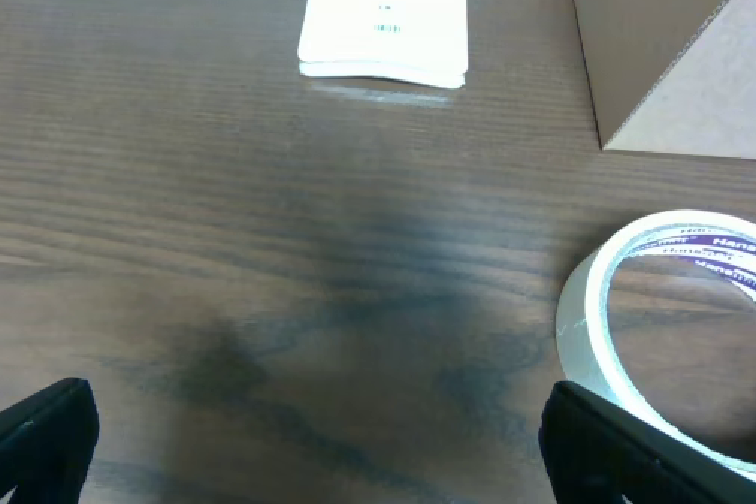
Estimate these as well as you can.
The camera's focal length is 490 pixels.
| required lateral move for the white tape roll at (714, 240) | Right. |
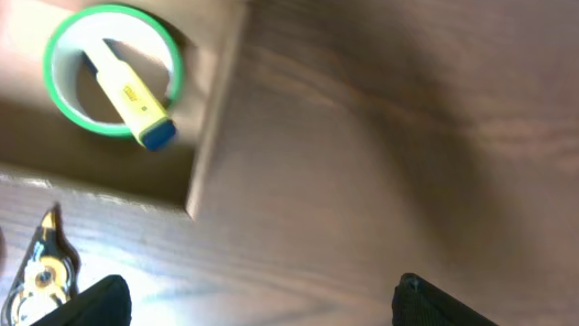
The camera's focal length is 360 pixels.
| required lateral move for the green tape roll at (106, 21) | Left. |
